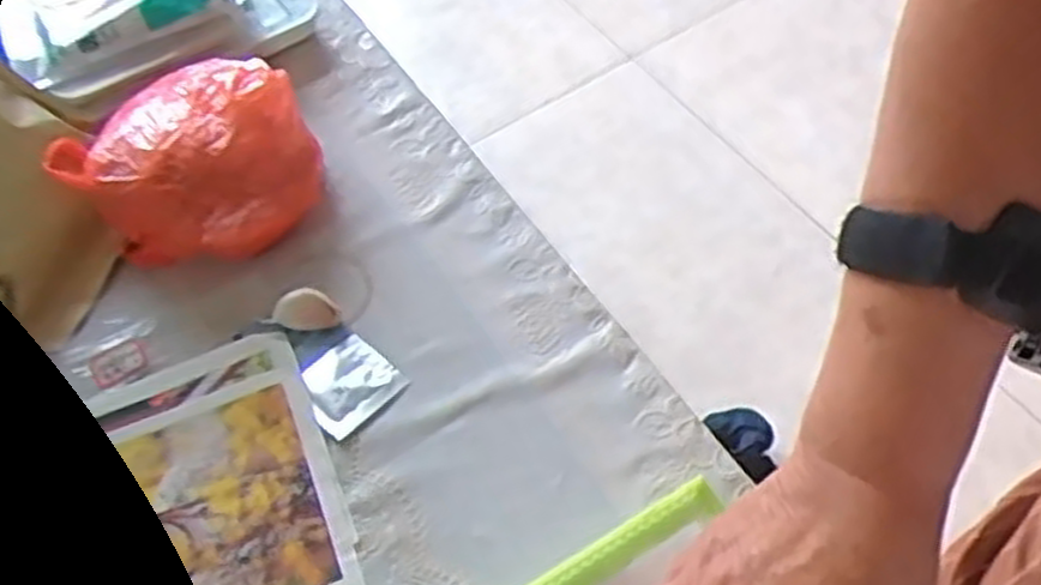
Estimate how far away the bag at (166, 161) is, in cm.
56.4
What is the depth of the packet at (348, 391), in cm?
51.5
